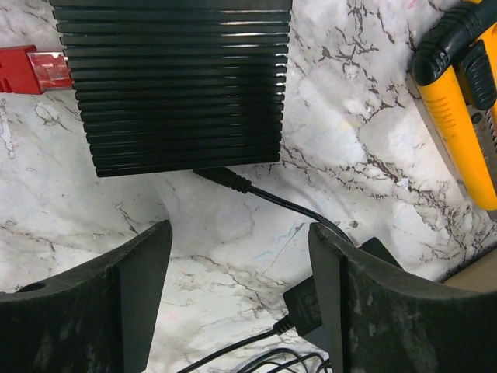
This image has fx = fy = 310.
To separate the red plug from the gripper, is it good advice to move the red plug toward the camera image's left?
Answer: yes
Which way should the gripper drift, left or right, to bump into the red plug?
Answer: left
